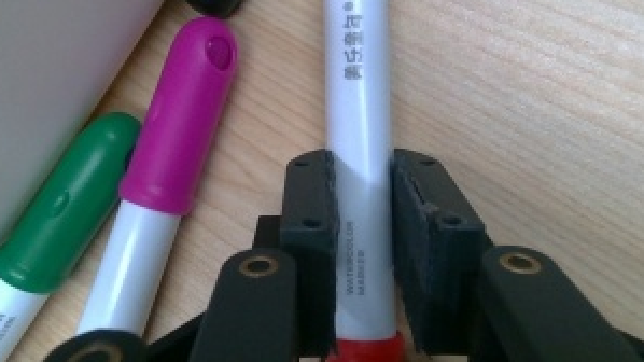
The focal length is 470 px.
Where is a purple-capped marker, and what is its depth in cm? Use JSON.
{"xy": [158, 188], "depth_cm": 10.5}
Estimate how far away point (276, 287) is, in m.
0.063
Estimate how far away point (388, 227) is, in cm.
8.8
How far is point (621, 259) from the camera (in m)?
0.103
